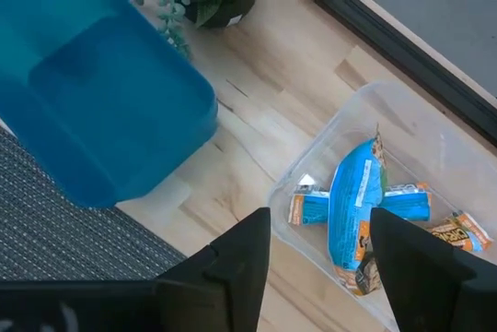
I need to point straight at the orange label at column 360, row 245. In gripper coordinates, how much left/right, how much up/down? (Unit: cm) 4.1 cm right and 8.1 cm down
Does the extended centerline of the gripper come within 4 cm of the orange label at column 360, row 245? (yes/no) No
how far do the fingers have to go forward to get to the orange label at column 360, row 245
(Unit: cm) 9.8 cm
